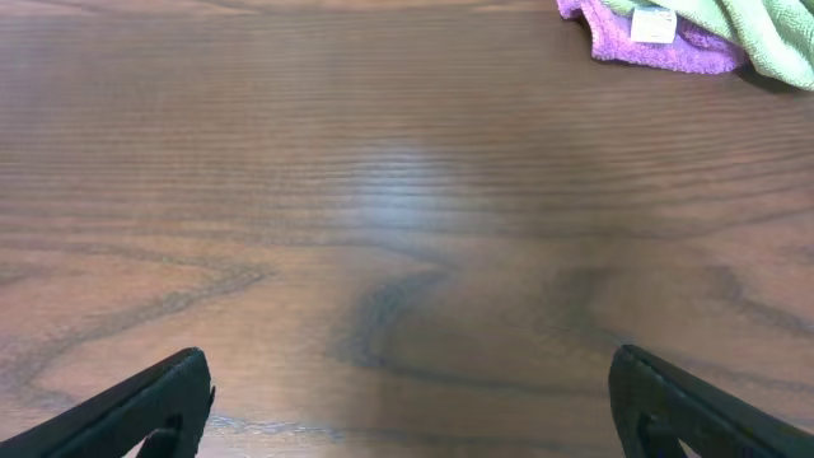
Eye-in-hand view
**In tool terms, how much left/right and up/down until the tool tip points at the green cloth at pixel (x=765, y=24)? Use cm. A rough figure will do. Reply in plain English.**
Move 19 cm right and 8 cm up to align with the green cloth at pixel (x=765, y=24).

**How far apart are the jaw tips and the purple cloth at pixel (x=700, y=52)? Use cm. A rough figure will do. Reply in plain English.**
Estimated at 26 cm.

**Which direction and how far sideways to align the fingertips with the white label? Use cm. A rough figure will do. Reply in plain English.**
Approximately 14 cm right.

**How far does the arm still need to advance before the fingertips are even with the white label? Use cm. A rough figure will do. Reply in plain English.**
Looks like 18 cm.

